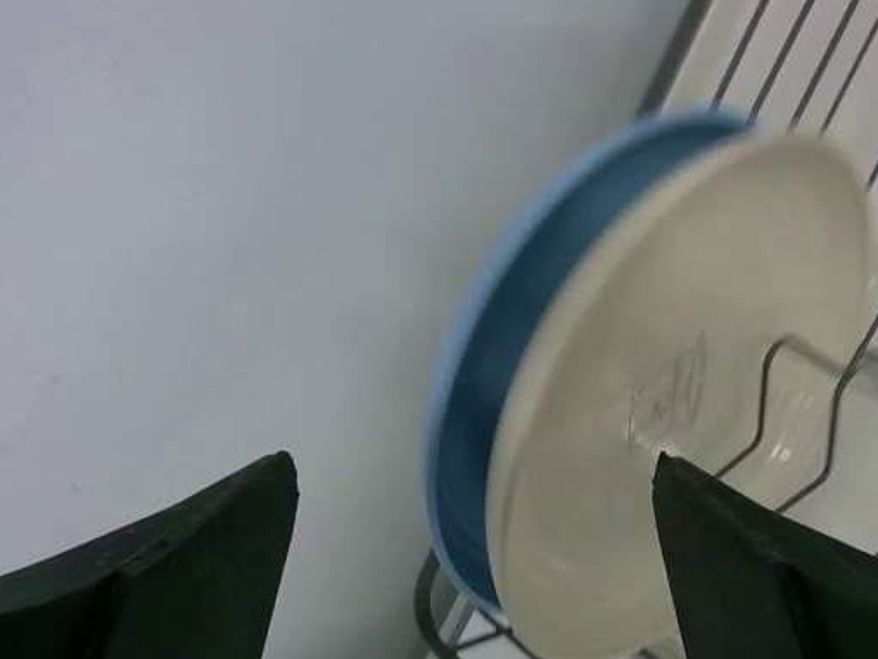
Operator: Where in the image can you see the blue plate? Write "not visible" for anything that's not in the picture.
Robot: column 493, row 341
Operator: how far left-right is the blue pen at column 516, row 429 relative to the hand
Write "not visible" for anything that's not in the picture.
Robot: not visible
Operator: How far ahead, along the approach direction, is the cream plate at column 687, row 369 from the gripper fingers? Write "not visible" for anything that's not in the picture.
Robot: About 8.1 cm.
